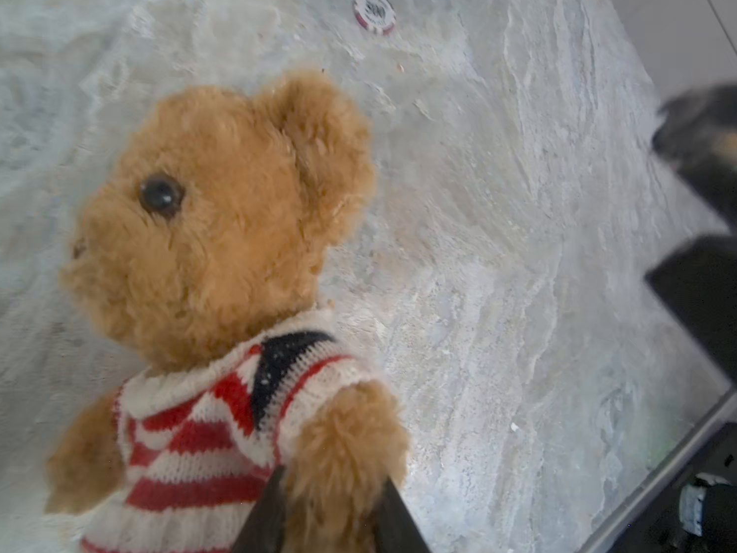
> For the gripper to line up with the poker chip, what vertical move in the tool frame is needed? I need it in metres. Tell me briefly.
0.164 meters up in the wrist view.
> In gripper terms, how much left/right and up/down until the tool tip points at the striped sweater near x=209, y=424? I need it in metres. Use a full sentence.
0.037 meters to the left and 0.004 meters up should do it.
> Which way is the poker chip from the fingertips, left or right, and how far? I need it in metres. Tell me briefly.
About 0.048 meters to the right, I think.
